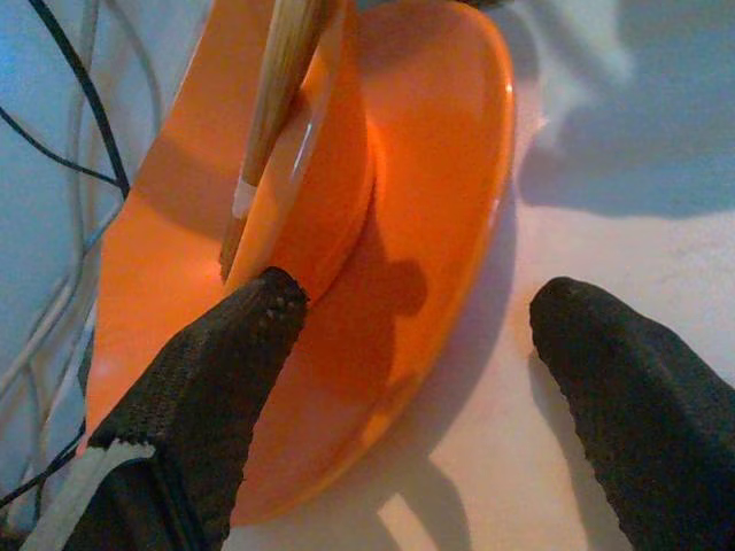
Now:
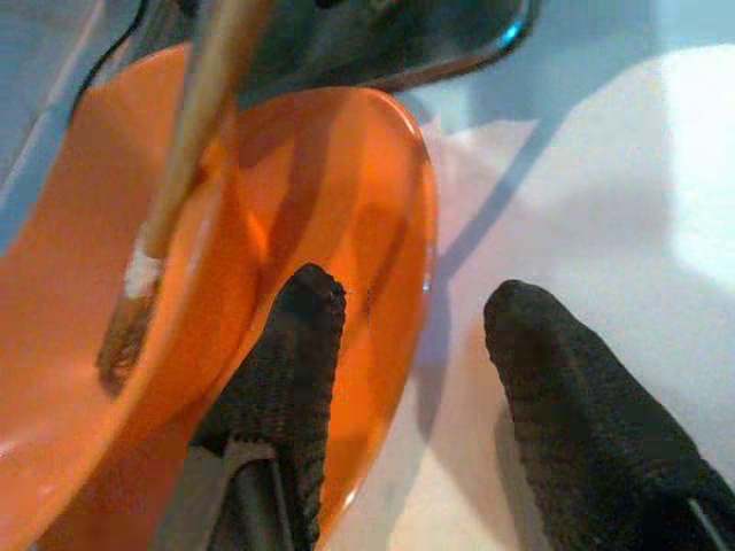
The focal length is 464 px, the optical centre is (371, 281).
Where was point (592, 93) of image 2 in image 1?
out of view
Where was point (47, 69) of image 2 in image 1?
out of view
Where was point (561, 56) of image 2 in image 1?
out of view
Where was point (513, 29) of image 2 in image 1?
out of view
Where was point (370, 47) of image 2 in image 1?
out of view
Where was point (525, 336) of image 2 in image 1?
on the gripper
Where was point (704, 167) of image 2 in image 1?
out of view
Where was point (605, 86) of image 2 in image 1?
out of view
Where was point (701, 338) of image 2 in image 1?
out of view
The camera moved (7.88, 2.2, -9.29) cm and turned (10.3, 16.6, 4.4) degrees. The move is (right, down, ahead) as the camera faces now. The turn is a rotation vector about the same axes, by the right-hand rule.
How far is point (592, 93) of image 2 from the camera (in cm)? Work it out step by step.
Match in image 1: out of view, so can't triangulate
Estimated depth ≈ 13.0 cm
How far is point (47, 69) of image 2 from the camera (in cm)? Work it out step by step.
Match in image 1: out of view, so can't triangulate
Estimated depth ≈ 42.3 cm
